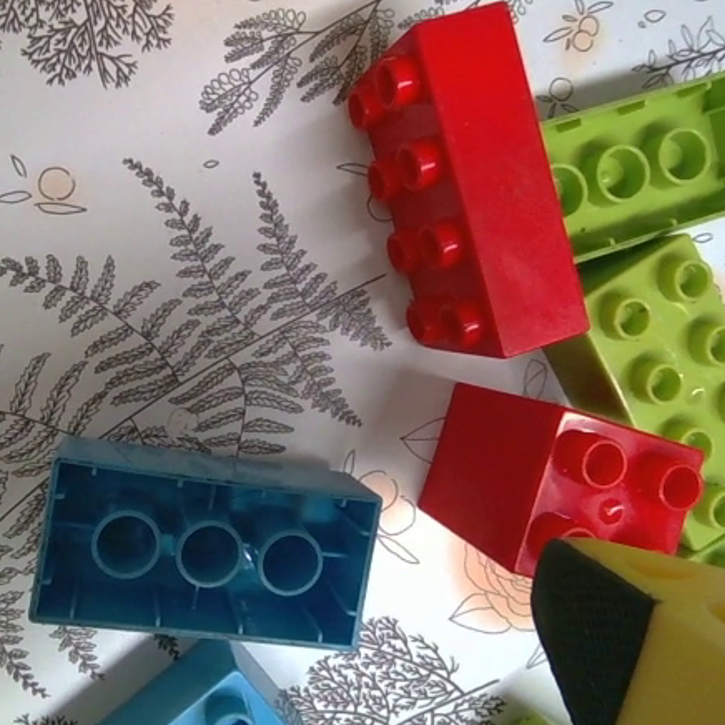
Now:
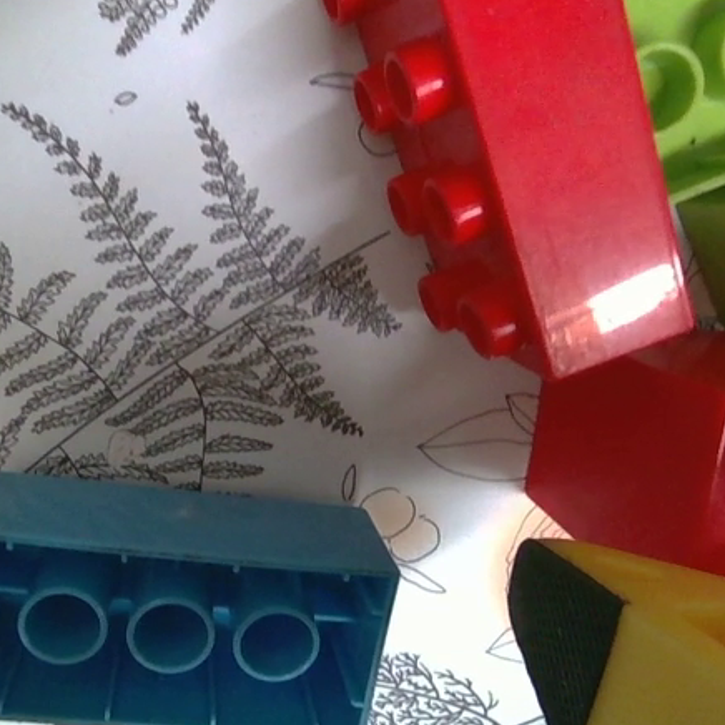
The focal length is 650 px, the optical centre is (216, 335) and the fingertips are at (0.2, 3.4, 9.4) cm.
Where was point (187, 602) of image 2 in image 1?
[223, 525]
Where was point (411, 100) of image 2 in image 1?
[416, 173]
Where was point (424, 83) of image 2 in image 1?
[425, 163]
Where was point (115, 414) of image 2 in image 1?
[177, 395]
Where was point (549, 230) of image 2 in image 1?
[501, 260]
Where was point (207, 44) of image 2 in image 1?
[269, 134]
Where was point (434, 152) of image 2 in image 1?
[426, 210]
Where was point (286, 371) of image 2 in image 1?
[308, 371]
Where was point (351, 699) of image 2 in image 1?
[346, 610]
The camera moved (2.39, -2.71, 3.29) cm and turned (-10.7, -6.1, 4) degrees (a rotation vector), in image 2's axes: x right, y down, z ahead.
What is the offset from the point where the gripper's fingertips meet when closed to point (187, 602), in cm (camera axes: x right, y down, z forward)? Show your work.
Match in image 1: (223, 525)
Lens distortion: small
With the camera's turn undone = (223, 525) rotated by (10.7, 6.1, -4) degrees = (300, 396)
Shift in y = 396 - 602 = -206 px
Pixels from centre = 396 - 335 = 61 px
Depth = (focal length * move down - pixels from centre * move ahead) / shift = (650 * (-2.71) - 61 * 3.29) / (-206) = (-1761.5 - 200.69) / (-206) = -1962.19 / (-206) = 9.5 cm
Right of the camera = (x - centre x) * depth / focal length = (187 - 216) * 9.5 / 650 = -0.4 cm
Down from the camera = (y - centre y) * depth / focal length = (602 - 335) * 9.5 / 650 = 3.9 cm
From the fingertips = (right, down, depth) - fingertips = (-0.4, 3.9, 9.5) - (0.2, 3.4, 9.4) = (-0.6, 0.5, 0.1) cm
Would the fingertips close on that exact spot? yes
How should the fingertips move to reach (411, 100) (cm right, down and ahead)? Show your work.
Match in image 1: (416, 173)
Lens distortion: small
With the camera's turn undone = (416, 173) rotated by (10.7, 6.1, -4) degrees = (495, 8)
Shift in y = 8 - 100 = -92 px
Pixels from centre = 8 - 335 = -327 px
Depth = (focal length * move down - pixels from centre * move ahead) / shift = (650 * (-2.71) - (-327) * 3.29) / (-92) = (-1761.5 - (-1075.83)) / (-92) = -685.67 / (-92) = 7.5 cm
Right of the camera = (x - centre x) * depth / focal length = (411 - 216) * 7.5 / 650 = 2.2 cm
Down from the camera = (y - centre y) * depth / focal length = (100 - 335) * 7.5 / 650 = -2.7 cm
From the fingertips = (right, down, depth) - fingertips = (2.2, -2.7, 7.5) - (0.2, 3.4, 9.4) = (2.0, -6.1, -1.9) cm
Would the fingertips close on that exact spot? no
